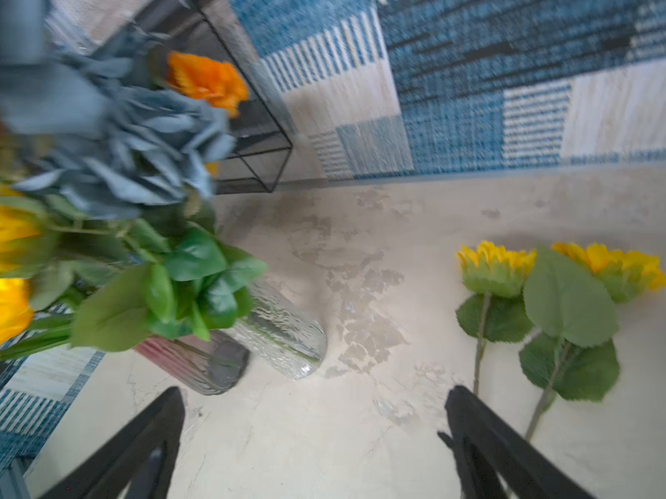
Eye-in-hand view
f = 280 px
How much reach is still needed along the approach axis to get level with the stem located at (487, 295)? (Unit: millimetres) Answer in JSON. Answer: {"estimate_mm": 203}
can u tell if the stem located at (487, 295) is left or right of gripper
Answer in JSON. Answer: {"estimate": "right"}
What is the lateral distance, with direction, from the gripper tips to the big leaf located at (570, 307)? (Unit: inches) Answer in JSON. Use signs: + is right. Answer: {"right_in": 9.6}
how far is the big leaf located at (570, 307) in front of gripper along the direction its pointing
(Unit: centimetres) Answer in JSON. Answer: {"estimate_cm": 15.6}
